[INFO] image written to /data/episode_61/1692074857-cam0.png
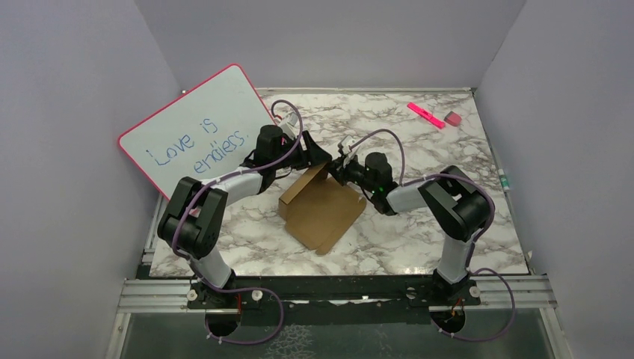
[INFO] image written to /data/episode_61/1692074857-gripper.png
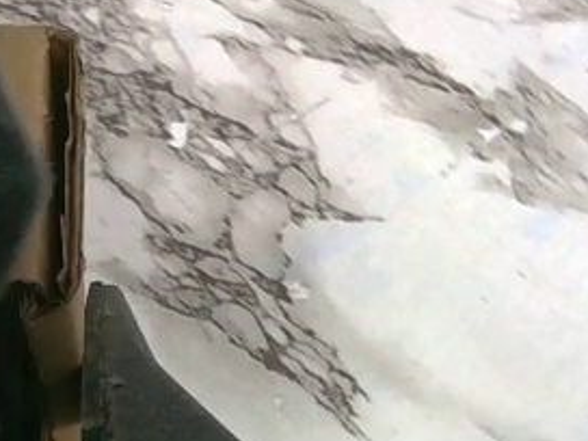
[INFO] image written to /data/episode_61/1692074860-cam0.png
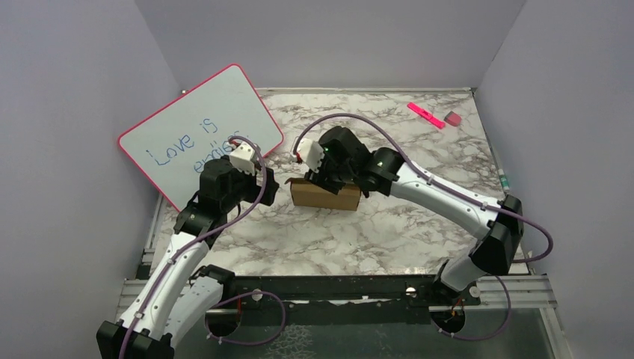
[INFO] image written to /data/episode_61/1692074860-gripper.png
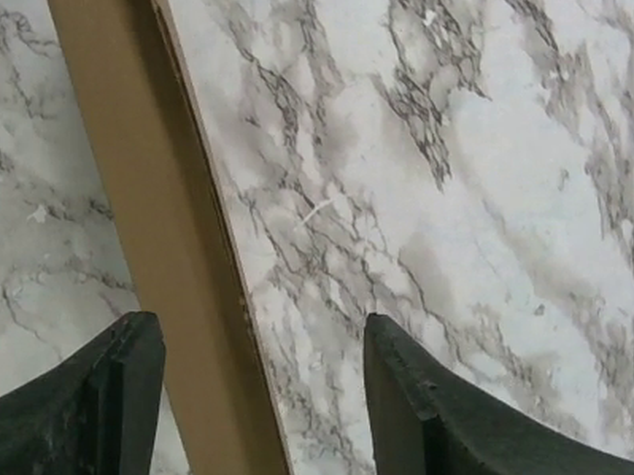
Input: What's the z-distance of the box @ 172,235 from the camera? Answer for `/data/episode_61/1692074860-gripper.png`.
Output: 20.5cm
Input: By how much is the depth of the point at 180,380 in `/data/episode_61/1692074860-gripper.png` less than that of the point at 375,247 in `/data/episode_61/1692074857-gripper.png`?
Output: 3.7cm
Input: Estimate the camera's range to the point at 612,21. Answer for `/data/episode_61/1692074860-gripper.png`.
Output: 41.3cm
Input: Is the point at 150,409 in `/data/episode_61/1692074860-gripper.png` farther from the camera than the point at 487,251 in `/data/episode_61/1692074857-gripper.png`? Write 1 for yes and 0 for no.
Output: 0
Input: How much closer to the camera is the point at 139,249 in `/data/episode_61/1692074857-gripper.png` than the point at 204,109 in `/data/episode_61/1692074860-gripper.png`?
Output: 9.2cm
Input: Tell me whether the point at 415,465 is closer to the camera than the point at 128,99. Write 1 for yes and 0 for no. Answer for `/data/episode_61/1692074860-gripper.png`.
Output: 1
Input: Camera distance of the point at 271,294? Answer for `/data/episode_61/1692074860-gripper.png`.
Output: 35.8cm
